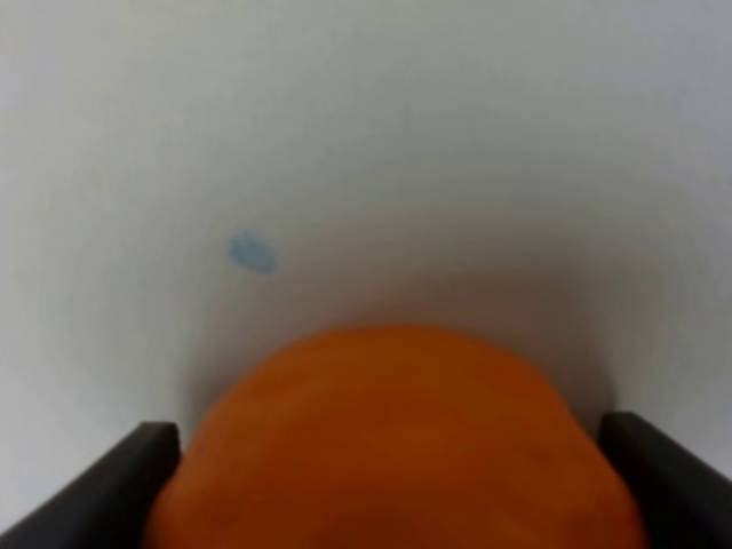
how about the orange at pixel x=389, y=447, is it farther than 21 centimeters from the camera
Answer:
no
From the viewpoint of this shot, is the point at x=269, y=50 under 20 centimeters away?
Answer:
yes
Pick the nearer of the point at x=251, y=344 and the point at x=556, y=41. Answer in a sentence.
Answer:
The point at x=556, y=41 is closer to the camera.
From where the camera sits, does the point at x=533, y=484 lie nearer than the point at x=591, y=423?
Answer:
yes
